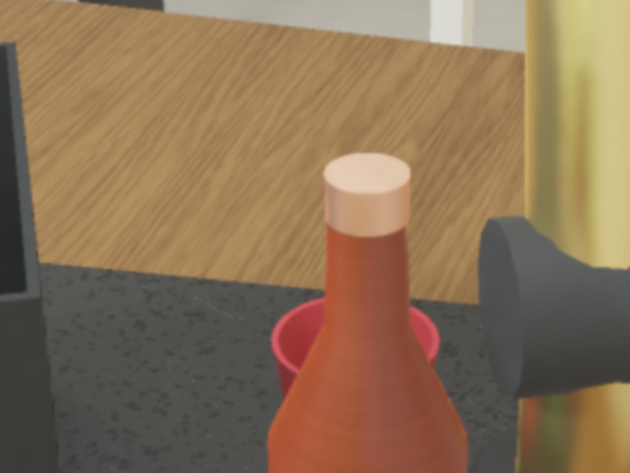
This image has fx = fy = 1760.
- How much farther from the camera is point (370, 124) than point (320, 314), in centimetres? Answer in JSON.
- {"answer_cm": 37.9}
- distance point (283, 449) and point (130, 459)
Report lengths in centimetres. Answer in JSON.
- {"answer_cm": 32.9}
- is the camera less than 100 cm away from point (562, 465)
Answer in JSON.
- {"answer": true}
